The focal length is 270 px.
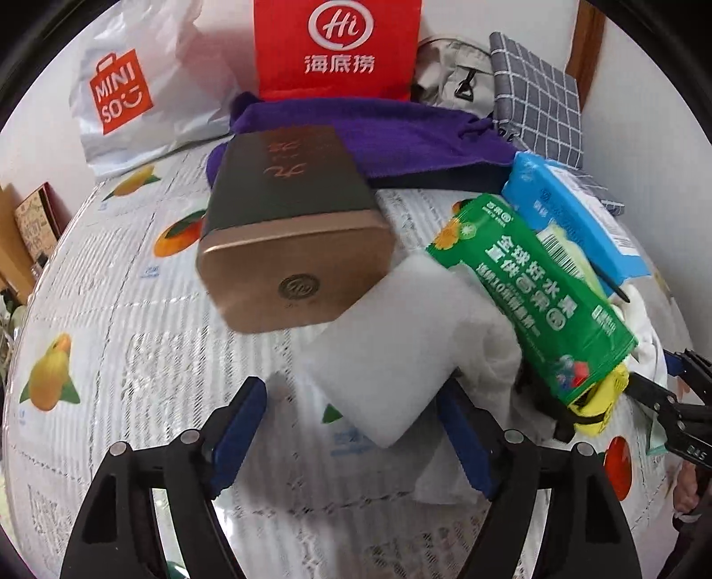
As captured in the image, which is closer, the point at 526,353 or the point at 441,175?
the point at 526,353

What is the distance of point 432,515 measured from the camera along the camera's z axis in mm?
92

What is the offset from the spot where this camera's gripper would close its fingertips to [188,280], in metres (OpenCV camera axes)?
(-0.105, -0.054, 0.023)

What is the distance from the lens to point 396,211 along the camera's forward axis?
203 mm

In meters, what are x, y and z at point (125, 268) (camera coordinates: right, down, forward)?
(-0.175, -0.032, 0.156)

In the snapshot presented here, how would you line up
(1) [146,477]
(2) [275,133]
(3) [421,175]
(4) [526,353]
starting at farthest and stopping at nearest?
(3) [421,175] > (2) [275,133] > (4) [526,353] > (1) [146,477]

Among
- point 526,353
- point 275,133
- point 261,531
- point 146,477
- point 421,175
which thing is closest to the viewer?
point 146,477

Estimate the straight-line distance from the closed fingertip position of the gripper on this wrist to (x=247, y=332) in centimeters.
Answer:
5.9

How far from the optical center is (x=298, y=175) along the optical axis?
114 mm

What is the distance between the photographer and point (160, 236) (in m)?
0.176

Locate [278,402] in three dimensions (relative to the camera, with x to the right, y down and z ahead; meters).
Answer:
(-0.034, 0.043, 0.118)

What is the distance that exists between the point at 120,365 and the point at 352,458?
0.141 metres

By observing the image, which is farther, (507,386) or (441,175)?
(441,175)

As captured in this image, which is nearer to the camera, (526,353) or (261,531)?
(261,531)

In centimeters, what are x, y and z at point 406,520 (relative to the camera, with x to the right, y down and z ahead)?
(2.4, 9.1, 9.1)

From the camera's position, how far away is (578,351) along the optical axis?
0.090 m

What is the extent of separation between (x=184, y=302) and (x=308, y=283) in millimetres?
88

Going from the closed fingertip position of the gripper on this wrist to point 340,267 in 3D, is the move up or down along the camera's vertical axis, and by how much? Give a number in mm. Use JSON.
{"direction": "up", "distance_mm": 52}

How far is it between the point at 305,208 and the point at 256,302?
0.047 meters

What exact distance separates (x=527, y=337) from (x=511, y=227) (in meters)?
0.054

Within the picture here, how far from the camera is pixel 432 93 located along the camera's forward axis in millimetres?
327

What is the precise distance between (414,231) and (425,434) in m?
0.139

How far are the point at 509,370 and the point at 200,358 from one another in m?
0.146

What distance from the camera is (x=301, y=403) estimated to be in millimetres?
119

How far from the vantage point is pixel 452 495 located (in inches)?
3.63

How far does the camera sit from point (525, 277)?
0.365ft

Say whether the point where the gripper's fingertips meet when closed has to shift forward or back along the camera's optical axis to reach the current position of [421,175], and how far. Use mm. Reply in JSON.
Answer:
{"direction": "forward", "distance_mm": 78}
